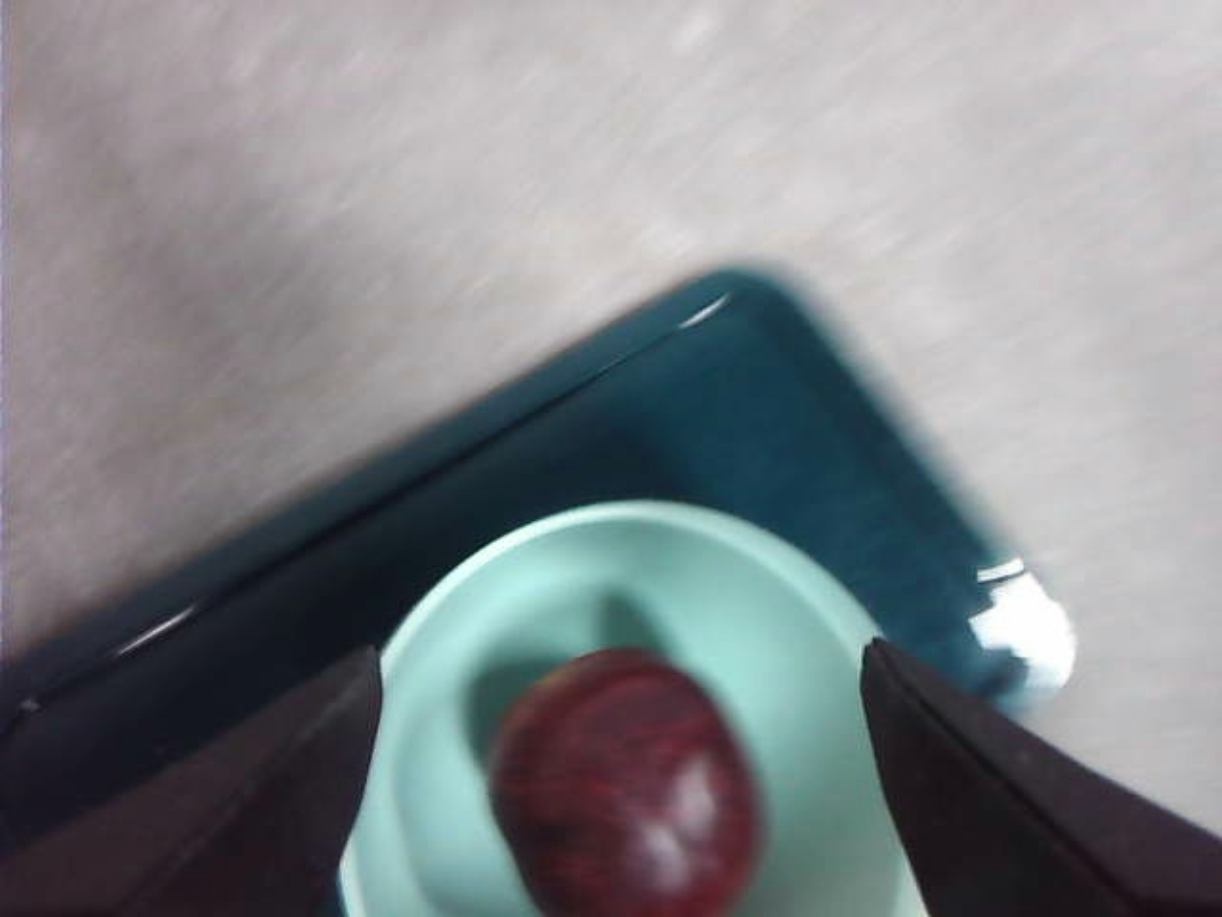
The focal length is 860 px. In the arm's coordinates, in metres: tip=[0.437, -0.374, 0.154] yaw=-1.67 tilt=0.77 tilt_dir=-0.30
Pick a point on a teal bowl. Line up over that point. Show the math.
Teal bowl: at (690, 583)
Spot straight below the gripper: (568, 717)
Offset right in the image: about 0.031 m
Offset up in the image: about 0.033 m
Image right, in the arm's axes = (cos(yaw), sin(yaw)) = (cos(-1.67), sin(-1.67)) = (-0.099, -0.995)
Image up, in the arm's axes = (-sin(yaw), cos(yaw)) = (0.995, -0.099)
Move = offset right * image right + offset up * image up = 0.031 * (-0.099, -0.995) + 0.033 * (0.995, -0.099) = (0.030, -0.034) m
Goal = tip + move = (0.437, -0.374) + (0.030, -0.034) = (0.467, -0.408) m
Length of the move = sqrt(0.030^2 + (-0.034)^2) = 0.045 m
Lined up before the move (within 0.02 m)? 0.045 >= 0.02, so no
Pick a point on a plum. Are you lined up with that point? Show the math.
Plum: at (625, 803)
Spot straight below the gripper: (568, 717)
Offset right in the image: about 0.012 m
Offset up in the image: about -0.017 m
Image right, in the arm's axes = (cos(yaw), sin(yaw)) = (cos(-1.67), sin(-1.67)) = (-0.099, -0.995)
Image up, in the arm's axes = (-sin(yaw), cos(yaw)) = (0.995, -0.099)
Move = offset right * image right + offset up * image up = 0.012 * (-0.099, -0.995) + (-0.017) * (0.995, -0.099) = (-0.018, -0.010) m
Goal = tip + move = (0.437, -0.374) + (-0.018, -0.010) = (0.419, -0.384) m
Length of the move = sqrt((-0.018)^2 + (-0.010)^2) = 0.021 m
Lined up (within 0.02 m)? 0.021 >= 0.02, so no
